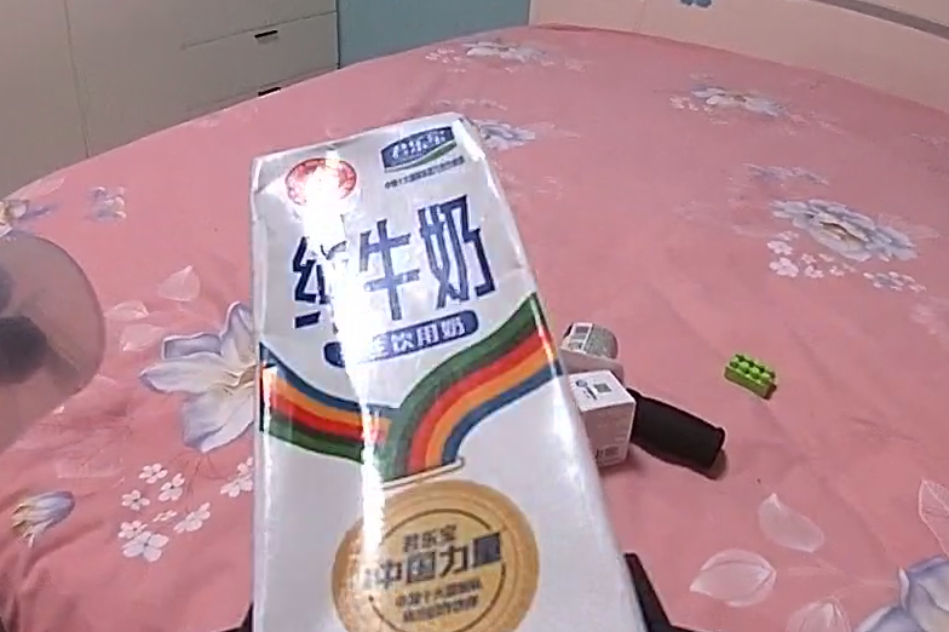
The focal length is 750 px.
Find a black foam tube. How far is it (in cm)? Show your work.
Location: (666, 430)
Edge pixels: (635, 419), (721, 452)
Span in the image = √((721 - 635)² + (452 - 419)²) = 92 px
Actual span ≈ 6.8 cm
Depth = focal length × actual span / span in the image = 750 × 6.8 / 92 = 55.4 cm
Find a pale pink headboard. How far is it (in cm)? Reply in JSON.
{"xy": [915, 21], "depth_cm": 153.4}
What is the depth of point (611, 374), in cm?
53.9
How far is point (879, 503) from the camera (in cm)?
48.6
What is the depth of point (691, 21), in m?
1.89
